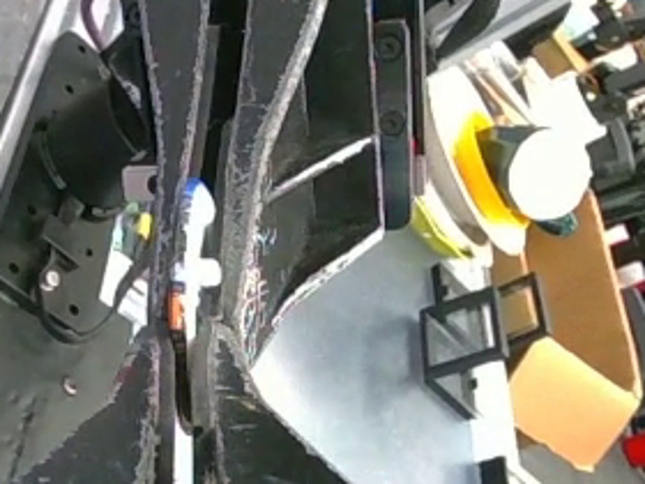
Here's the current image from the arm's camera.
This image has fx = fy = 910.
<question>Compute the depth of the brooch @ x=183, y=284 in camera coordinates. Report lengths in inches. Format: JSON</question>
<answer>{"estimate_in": 6}</answer>
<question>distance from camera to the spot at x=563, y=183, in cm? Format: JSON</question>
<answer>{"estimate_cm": 85}</answer>
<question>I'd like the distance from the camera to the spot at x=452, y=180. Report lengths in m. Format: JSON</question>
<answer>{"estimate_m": 0.83}</answer>
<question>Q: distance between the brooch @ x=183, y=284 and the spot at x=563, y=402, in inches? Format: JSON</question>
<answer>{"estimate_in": 36}</answer>
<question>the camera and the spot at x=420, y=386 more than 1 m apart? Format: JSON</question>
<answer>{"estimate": false}</answer>
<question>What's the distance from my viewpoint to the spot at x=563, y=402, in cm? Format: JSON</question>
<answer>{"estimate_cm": 100}</answer>
